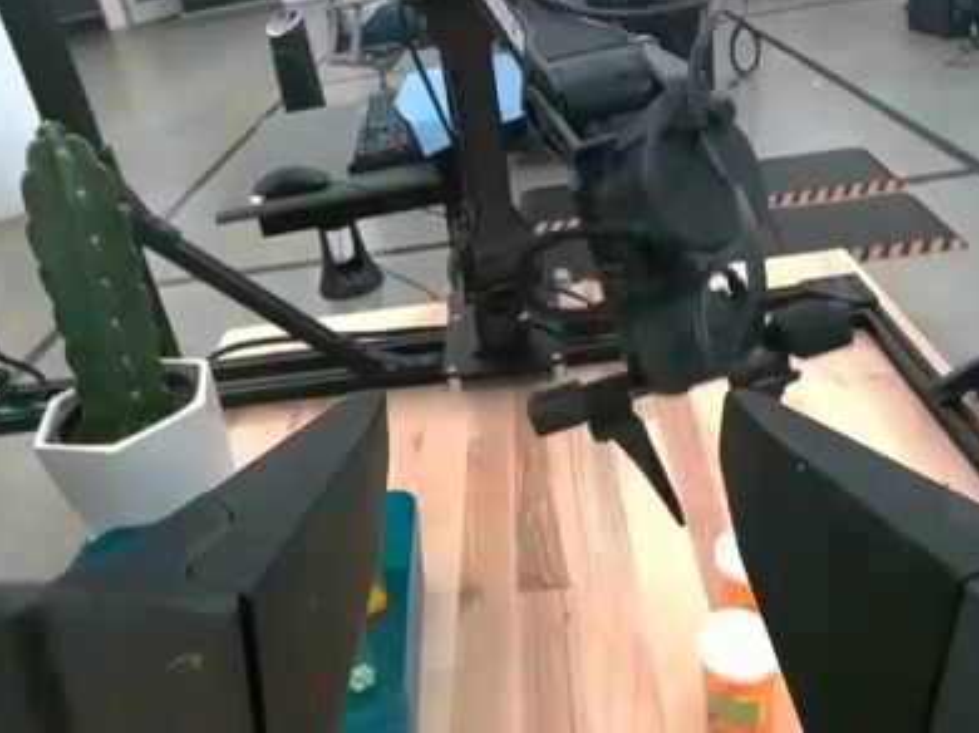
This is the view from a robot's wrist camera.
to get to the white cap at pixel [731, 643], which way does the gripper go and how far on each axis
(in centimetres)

13.1 centimeters to the right, then 28.9 centimeters down, then 25.7 centimeters forward

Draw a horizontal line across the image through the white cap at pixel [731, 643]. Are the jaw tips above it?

yes

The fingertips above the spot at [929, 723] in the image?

yes

